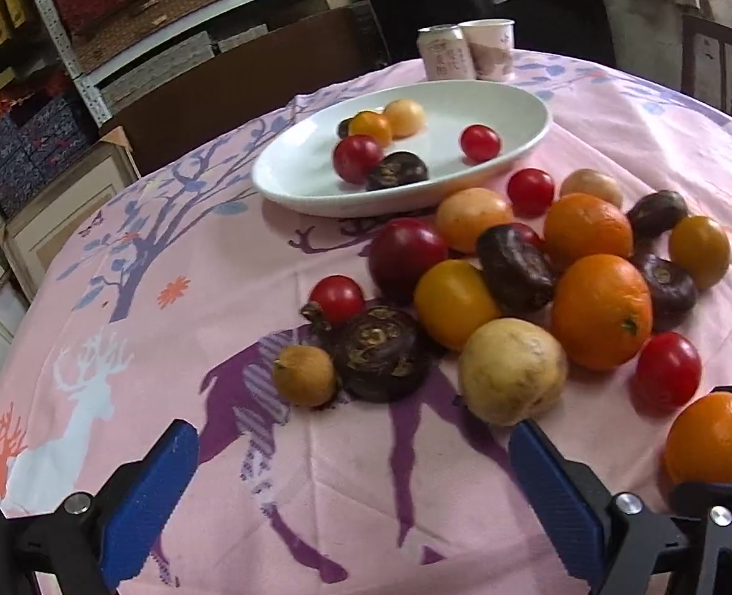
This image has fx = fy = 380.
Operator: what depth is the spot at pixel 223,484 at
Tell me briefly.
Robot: Close to 0.148 m.
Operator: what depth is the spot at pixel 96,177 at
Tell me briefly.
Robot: Close to 0.961 m.
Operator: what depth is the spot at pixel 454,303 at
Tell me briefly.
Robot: Close to 0.151 m.
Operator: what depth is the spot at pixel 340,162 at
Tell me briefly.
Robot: Close to 0.272 m.
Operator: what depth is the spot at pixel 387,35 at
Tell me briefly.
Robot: Close to 0.963 m.
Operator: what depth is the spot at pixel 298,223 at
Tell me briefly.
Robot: Close to 0.283 m.
